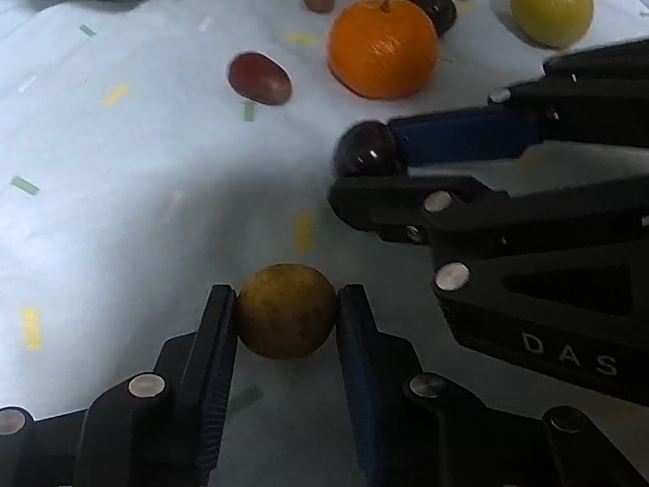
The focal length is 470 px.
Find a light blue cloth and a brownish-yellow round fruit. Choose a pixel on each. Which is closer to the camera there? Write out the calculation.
Light blue cloth: pixel (44, 186), depth ~ 16.9 cm
Brownish-yellow round fruit: pixel (289, 302), depth ~ 11.0 cm
Depths: 11.0 < 16.9
Closer: brownish-yellow round fruit
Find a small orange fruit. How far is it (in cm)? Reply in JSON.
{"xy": [382, 52], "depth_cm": 17.6}
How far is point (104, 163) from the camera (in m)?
0.175
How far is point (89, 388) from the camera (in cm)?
11.8
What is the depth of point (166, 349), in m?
0.091
